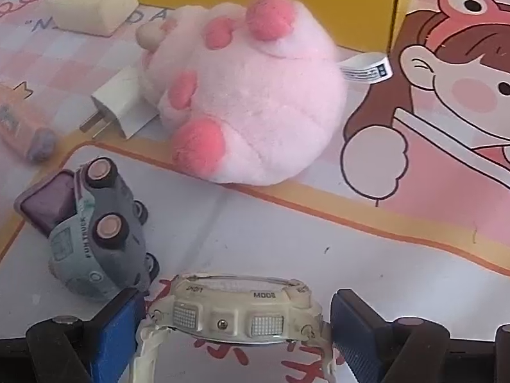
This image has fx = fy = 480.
Operator: Suppose the frame were flipped horizontally; would the white digital watch then be leftward of the grey toy car?
[A] no
[B] yes
Robot: B
Operator: If a line-scan sensor read this frame column by column starting from the left edge, which would it capture first, the pink plush or the grey toy car?
[A] the pink plush
[B] the grey toy car
Robot: B
Operator: Which direction, right or left, would you tug the pink tube to get it nearer the middle of the image?
[A] right
[B] left
Robot: A
Operator: In a NumPy image array indexed as img[row, col] with row 0 at the top, is the row index of the pink plush smaller than that of the white digital watch?
[A] yes
[B] no
Robot: A
Operator: Is the pink tube neither right of the centre nor in the exact middle of the photo?
[A] no
[B] yes
Robot: B
Operator: Suppose we store range-from-camera for the white digital watch and the pink plush. Which gets the minimum of the two ranges, the pink plush or the white digital watch?
[A] the pink plush
[B] the white digital watch
Robot: B
